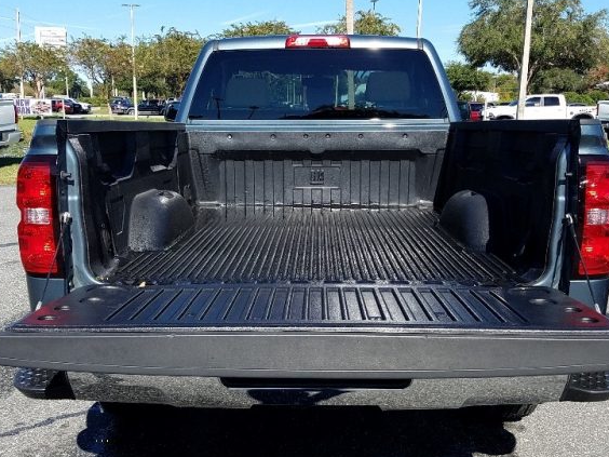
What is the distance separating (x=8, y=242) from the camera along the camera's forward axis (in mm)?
7771

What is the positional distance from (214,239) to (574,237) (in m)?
1.89

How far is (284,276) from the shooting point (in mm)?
2890

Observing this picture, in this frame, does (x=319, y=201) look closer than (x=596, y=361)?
No

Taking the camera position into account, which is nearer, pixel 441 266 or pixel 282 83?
pixel 441 266

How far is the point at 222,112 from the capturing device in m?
4.51

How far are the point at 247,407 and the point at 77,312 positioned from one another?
69 cm

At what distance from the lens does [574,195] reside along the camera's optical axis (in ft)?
8.33

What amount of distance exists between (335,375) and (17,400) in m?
2.36

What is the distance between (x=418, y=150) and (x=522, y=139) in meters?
1.26

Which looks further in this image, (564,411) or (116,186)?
(564,411)

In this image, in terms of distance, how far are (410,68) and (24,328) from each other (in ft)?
10.8

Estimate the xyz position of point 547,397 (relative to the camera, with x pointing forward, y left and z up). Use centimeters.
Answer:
(222, -84, -58)

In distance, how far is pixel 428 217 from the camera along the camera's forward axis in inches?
163

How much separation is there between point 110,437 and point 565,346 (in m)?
2.25

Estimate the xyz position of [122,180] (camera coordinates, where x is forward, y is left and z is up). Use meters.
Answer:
(3.10, 0.87, 0.23)

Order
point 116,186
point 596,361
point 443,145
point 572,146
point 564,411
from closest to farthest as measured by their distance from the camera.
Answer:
point 596,361 → point 572,146 → point 116,186 → point 564,411 → point 443,145

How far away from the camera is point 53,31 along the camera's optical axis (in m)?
73.1

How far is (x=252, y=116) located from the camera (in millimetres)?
4479

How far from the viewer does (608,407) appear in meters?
3.55

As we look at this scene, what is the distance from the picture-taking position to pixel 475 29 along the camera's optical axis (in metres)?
45.8

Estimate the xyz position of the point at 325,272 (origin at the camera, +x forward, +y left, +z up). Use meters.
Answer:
(2.96, -0.10, -0.20)

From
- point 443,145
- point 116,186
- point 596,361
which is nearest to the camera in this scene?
point 596,361
